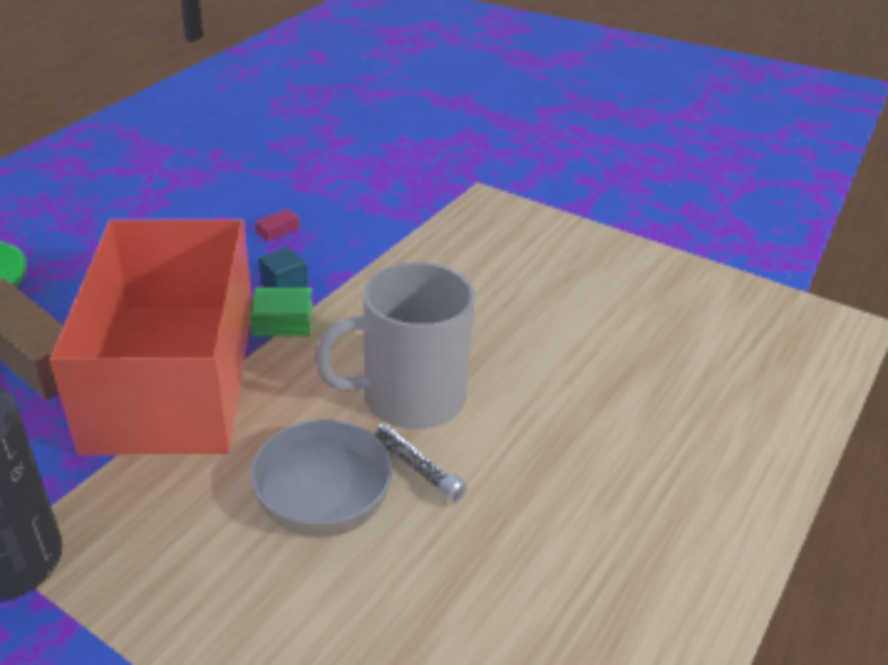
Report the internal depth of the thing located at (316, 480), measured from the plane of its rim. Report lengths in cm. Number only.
1.8

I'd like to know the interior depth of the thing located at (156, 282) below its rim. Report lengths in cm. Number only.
8.4

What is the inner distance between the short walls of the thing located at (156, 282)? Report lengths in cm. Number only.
16.8

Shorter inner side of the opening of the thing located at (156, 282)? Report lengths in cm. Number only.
10.2

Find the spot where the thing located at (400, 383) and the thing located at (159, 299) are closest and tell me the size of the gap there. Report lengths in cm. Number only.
6.0

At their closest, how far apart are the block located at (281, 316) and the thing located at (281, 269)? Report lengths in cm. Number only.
1.1

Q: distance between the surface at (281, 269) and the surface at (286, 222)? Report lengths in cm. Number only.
10.4

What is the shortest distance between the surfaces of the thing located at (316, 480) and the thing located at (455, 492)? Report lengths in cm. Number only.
0.8

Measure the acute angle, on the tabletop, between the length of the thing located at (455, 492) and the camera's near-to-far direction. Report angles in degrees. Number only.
46

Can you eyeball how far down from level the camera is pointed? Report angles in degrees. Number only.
38

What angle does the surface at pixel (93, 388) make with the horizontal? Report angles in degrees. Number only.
90

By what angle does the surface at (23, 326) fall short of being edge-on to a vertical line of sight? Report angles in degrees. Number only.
90

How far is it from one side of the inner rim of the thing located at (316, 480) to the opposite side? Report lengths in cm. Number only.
8.8

